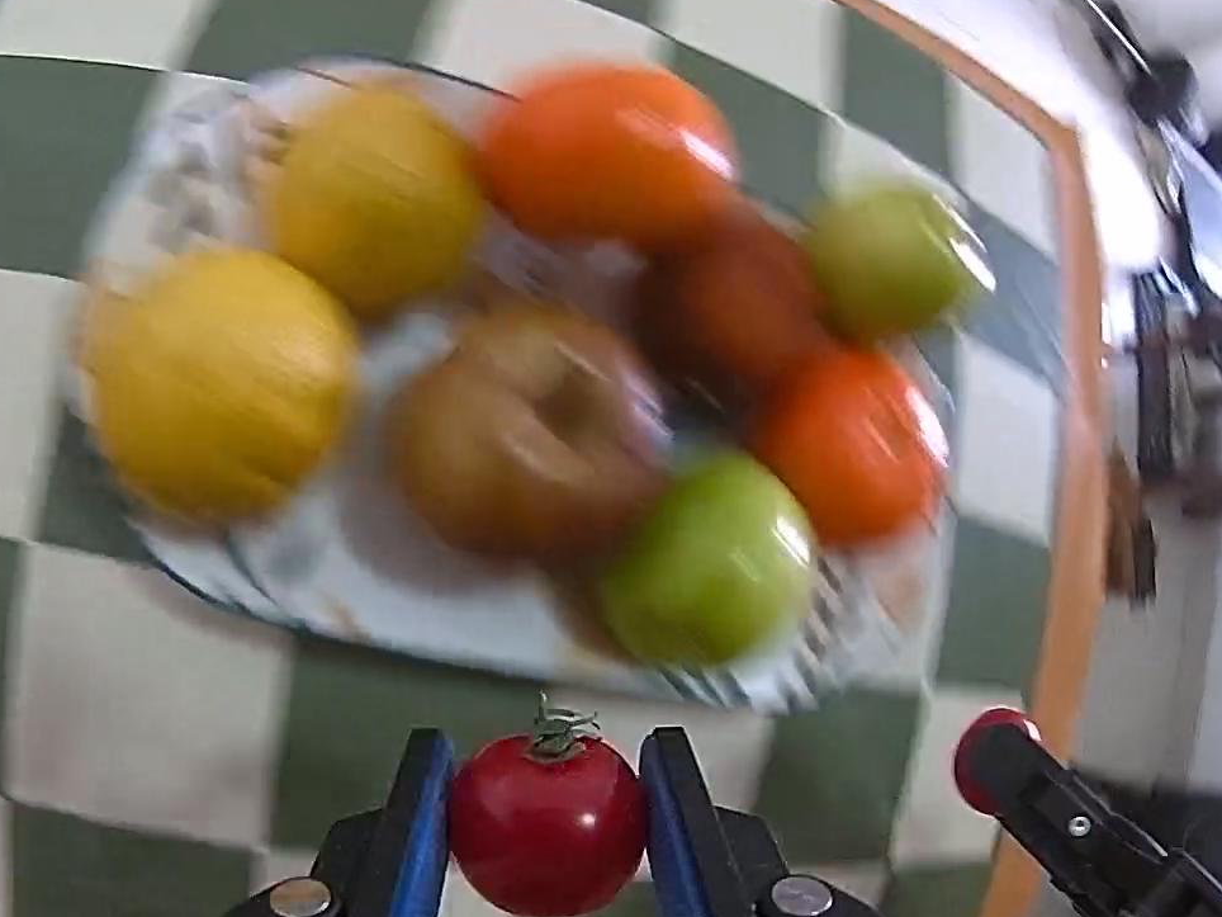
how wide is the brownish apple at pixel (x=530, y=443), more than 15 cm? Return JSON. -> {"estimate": false}
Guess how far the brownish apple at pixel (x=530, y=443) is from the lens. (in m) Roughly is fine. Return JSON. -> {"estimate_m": 0.18}
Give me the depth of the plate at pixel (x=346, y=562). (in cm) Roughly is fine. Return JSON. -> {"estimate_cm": 20}
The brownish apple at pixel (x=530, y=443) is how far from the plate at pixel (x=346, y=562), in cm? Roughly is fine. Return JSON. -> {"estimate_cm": 6}
